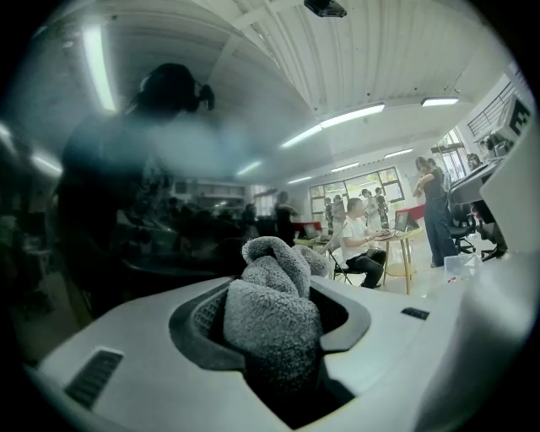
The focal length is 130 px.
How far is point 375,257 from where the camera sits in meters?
1.364

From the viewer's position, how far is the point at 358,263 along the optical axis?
1.290 meters

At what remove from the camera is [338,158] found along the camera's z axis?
375.2 cm

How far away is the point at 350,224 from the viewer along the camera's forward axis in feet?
4.749

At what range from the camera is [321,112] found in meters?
1.934

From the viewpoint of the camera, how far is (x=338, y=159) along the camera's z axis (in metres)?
3.756

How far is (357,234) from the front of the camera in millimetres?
1399
